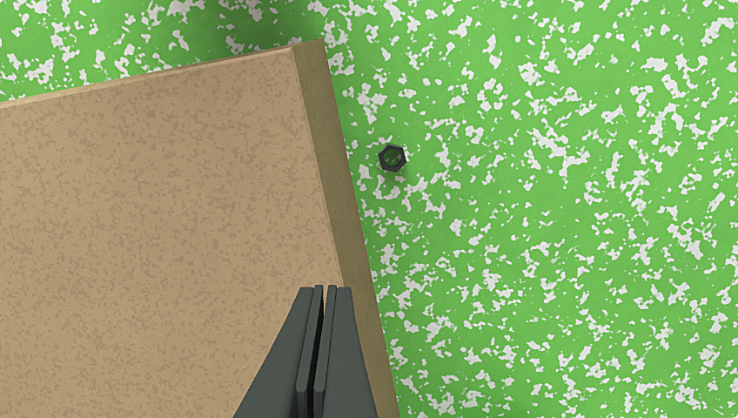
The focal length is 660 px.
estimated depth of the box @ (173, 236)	6.8 in
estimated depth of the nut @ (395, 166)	9.9 in
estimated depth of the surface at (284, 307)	7.0 in
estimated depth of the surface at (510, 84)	9.7 in
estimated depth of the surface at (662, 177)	10.0 in
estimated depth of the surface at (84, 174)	6.6 in
